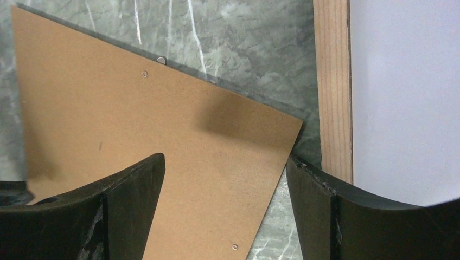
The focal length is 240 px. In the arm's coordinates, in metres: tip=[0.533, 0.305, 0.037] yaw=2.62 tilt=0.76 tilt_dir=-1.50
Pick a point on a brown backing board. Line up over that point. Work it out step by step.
Brown backing board: at (107, 116)
Where the gripper would land: (238, 149)
Error right in the image ~ -0.131 m
Error up in the image ~ 0.013 m
Image right, in the arm's axes = (cos(yaw), sin(yaw)) = (cos(2.62), sin(2.62)) = (-0.867, 0.498)
Image up, in the arm's axes = (-sin(yaw), cos(yaw)) = (-0.498, -0.867)
Move = error right * image right + error up * image up = -0.131 * (-0.867, 0.498) + 0.013 * (-0.498, -0.867) = (0.107, -0.077) m
New position = tip + move = (0.533, 0.305) + (0.107, -0.077) = (0.640, 0.228) m
Length of the move = sqrt(0.107**2 + (-0.077)**2) = 0.132 m
Lined up already (within 0.02 m)? 0.132 >= 0.02, so no
